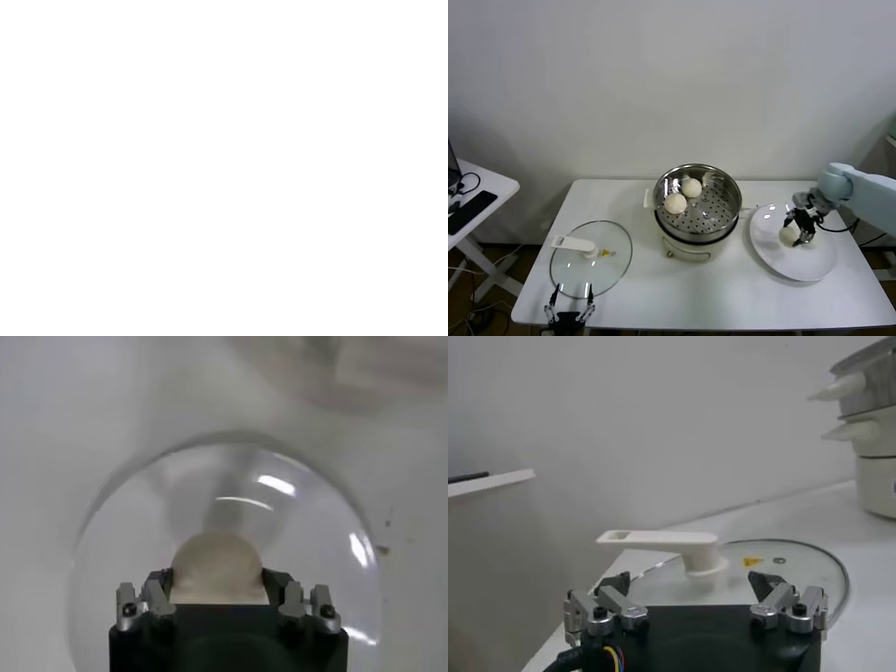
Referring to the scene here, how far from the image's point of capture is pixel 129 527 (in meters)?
0.295

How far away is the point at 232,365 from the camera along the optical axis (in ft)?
1.084

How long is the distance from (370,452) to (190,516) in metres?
0.214

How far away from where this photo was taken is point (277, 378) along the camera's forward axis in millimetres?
337

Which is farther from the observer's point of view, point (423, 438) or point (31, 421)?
point (423, 438)

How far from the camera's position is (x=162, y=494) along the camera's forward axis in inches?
11.73

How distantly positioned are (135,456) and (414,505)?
0.315 metres

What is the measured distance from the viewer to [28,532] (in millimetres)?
295

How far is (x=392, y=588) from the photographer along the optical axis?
1.142 feet

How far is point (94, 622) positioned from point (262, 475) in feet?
0.731

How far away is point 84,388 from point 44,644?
0.877ft

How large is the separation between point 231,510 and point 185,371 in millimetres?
156

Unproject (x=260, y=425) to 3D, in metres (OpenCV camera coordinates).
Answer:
(0.039, -0.086, 0.333)

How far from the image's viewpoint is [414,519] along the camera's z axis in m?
0.354

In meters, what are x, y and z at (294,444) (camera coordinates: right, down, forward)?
(0.076, -0.065, 0.337)

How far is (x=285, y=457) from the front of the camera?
0.308 m

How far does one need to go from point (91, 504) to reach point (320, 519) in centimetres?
23.9

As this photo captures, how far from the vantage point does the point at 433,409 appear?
0.361m

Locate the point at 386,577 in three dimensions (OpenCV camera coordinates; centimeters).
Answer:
(18.1, 8.2, 34.8)

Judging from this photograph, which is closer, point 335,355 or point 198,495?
point 198,495

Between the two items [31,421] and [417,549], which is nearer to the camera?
[31,421]
